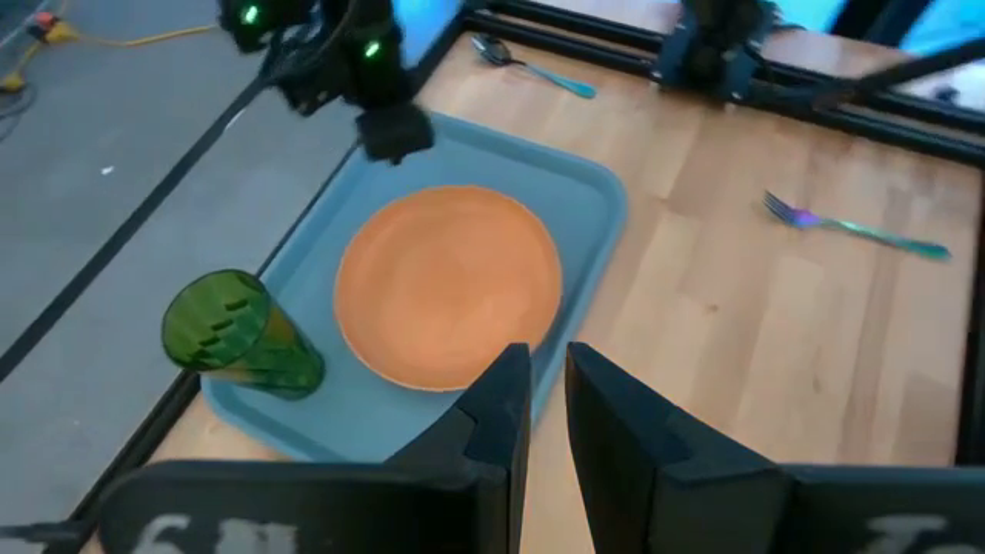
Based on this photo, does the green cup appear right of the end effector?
No
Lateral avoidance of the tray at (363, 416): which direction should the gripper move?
Right
